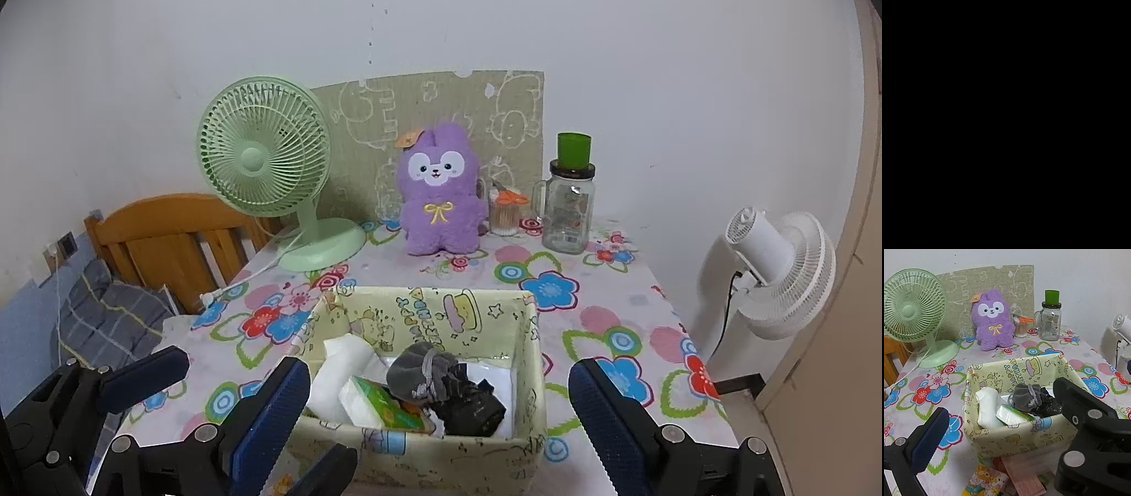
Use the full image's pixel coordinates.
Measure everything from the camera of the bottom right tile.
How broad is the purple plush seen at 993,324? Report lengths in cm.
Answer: 12.7 centimeters
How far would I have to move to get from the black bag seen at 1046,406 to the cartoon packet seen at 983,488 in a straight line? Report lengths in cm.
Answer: 18.0 centimeters
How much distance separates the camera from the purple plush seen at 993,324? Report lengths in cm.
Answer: 50.7 centimeters
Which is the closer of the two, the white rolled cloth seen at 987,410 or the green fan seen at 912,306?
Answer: the white rolled cloth
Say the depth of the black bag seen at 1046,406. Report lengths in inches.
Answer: 10.7 inches
